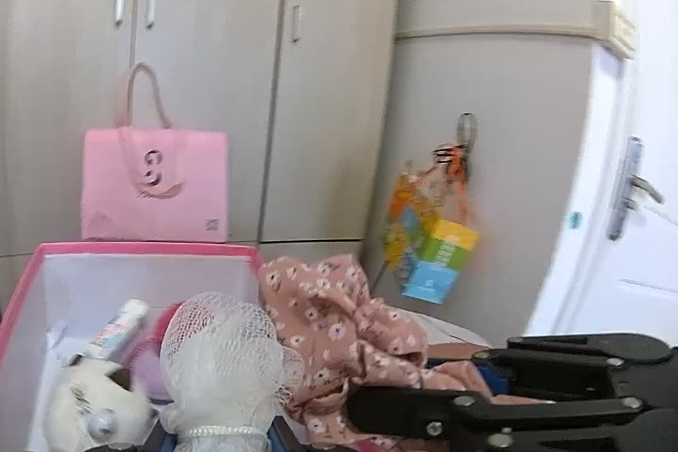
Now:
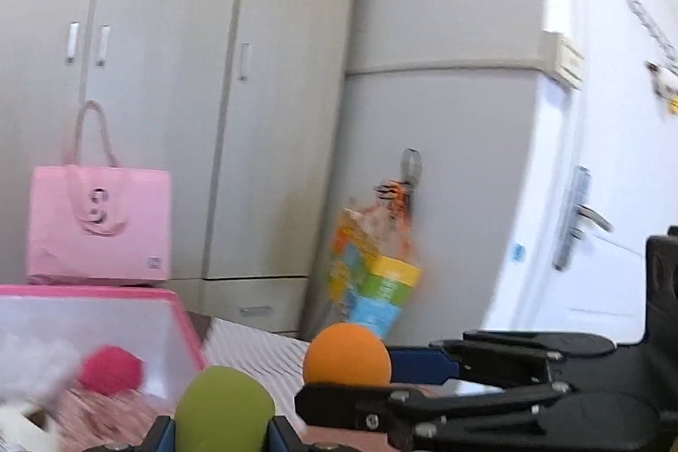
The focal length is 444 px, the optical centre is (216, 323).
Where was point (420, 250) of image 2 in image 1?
[477, 214]
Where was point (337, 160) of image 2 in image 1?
[390, 123]
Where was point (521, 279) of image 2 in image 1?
[578, 248]
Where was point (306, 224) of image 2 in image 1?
[360, 187]
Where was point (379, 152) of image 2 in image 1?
[434, 116]
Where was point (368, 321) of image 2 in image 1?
[426, 285]
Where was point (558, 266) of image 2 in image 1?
[612, 236]
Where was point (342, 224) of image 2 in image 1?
[398, 187]
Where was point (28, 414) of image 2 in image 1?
[110, 374]
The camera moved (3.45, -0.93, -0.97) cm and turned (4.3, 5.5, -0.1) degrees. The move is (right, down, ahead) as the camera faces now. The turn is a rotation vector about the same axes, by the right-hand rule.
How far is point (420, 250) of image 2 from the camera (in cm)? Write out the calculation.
Same point in image 1: (477, 214)
Lens distortion: too large to triangulate
Depth by eye ≈ 89.0 cm
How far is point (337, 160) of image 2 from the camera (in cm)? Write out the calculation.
Same point in image 1: (390, 123)
Lens distortion: too large to triangulate
Depth by eye ≈ 120.4 cm
